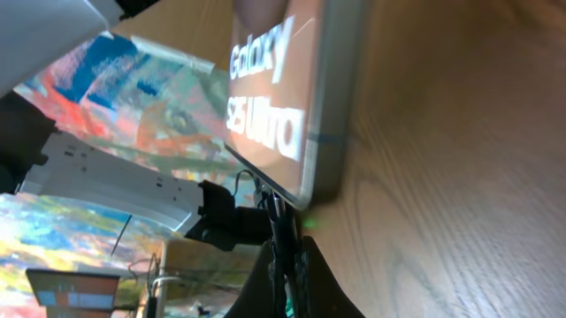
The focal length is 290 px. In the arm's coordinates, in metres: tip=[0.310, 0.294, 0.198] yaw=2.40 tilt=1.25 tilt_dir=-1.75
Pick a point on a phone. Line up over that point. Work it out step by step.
Phone: pixel (286, 63)
Where the gripper would land: (547, 291)
Error right in the picture: about 0.047 m (as if seen from straight overhead; perspective puts the point's pixel left of the landing spot)
Error up in the picture: about 0.033 m
Picture right, in the arm's axes = (cos(yaw), sin(yaw)) = (cos(2.40), sin(2.40)) = (-0.737, 0.675)
Picture up, in the arm's axes = (-sin(yaw), cos(yaw)) = (-0.675, -0.737)
Move = error right * picture right + error up * picture up = 0.047 * (-0.737, 0.675) + 0.033 * (-0.675, -0.737) = (-0.057, 0.007) m
Target = tip + move = (0.310, 0.294) + (-0.057, 0.007) = (0.253, 0.301) m
Length of the move = sqrt((-0.057)^2 + 0.007^2) = 0.057 m
Lined up before the move (within 0.02 m)? 0.057 >= 0.02, so no
